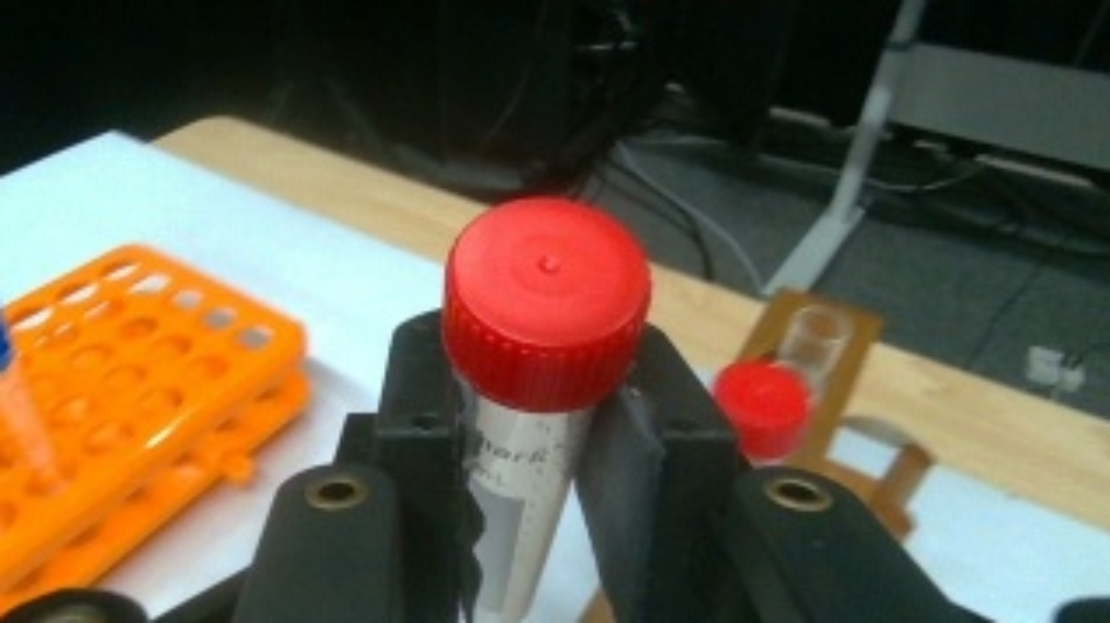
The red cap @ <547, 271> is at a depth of 0.065 metres.
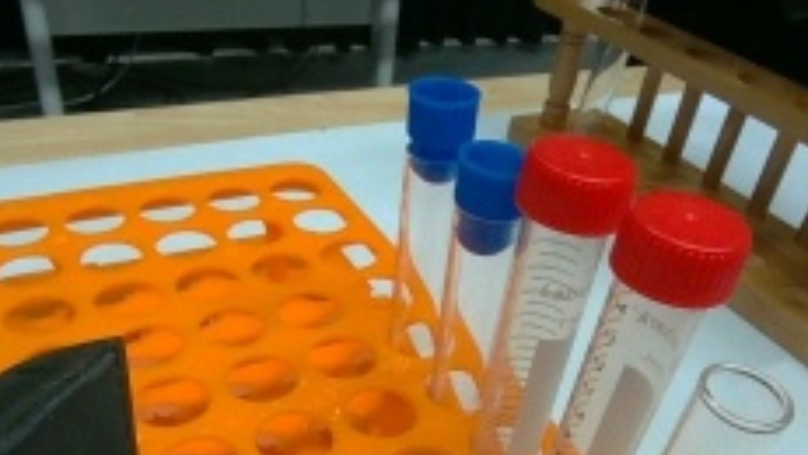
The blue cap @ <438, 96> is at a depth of 0.167 metres.
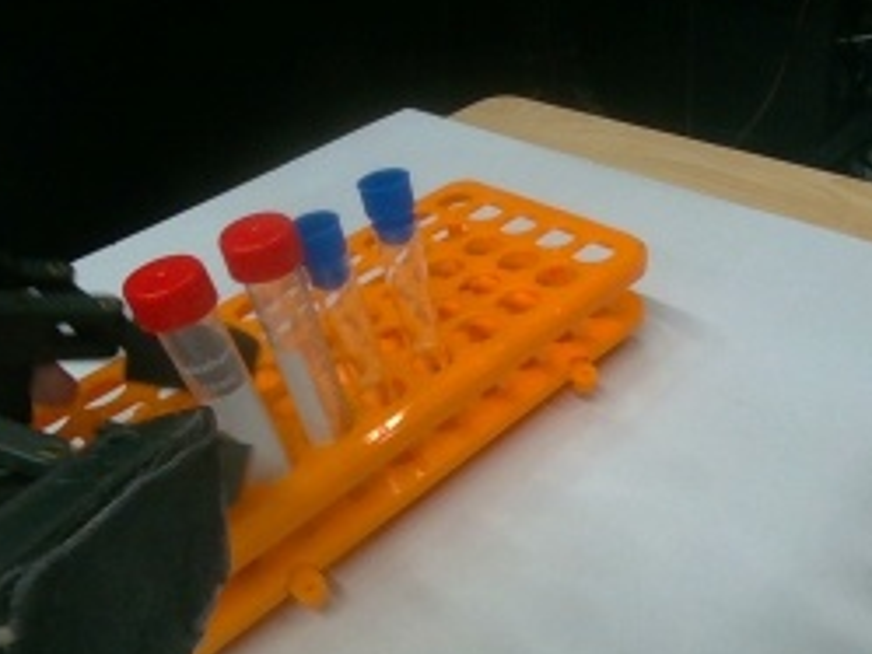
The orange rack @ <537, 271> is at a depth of 0.313 metres.
